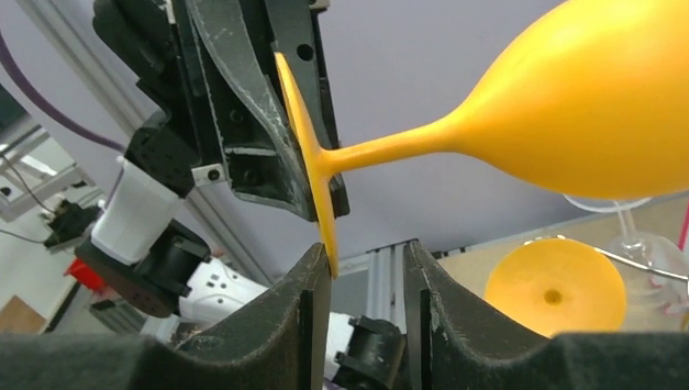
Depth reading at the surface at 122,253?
50.4 centimetres.
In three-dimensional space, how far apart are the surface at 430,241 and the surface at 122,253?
50.5 centimetres.
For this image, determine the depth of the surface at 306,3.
22.2 centimetres.
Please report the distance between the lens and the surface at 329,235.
15.9 centimetres.
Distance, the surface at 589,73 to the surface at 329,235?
9.4 centimetres.
